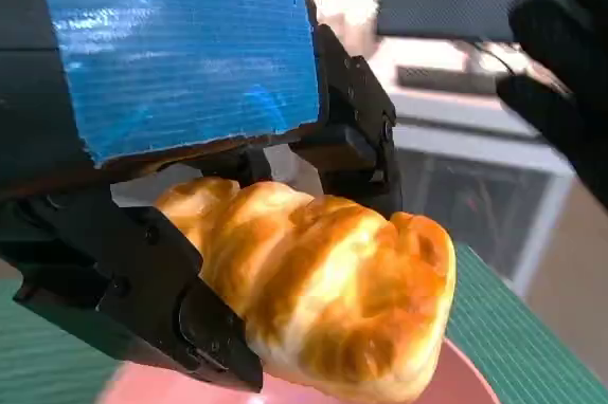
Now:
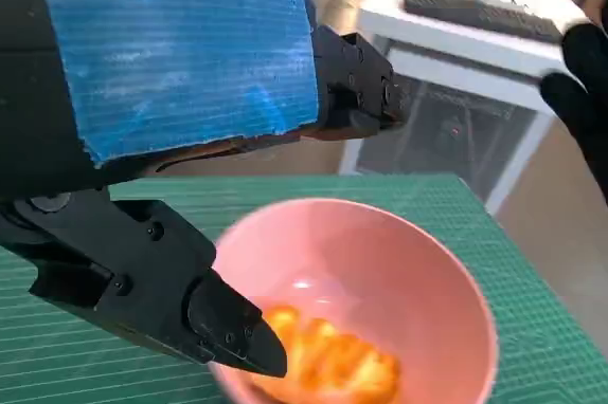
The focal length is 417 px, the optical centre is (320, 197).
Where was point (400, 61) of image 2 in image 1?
[404, 134]
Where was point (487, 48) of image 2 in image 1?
[487, 113]
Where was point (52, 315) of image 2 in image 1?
out of view
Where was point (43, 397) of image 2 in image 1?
out of view
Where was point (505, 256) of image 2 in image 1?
[533, 338]
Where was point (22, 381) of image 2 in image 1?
out of view
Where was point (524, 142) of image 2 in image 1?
[544, 208]
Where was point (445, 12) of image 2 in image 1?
[440, 83]
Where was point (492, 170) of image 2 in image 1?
[514, 241]
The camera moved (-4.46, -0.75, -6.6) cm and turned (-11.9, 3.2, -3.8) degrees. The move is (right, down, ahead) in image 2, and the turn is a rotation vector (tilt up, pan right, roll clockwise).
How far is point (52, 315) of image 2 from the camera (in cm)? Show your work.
Match in image 1: out of view, so can't triangulate
Depth ≈ 32.6 cm
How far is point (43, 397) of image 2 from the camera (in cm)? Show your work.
Match in image 1: out of view, so can't triangulate
Depth ≈ 28.1 cm
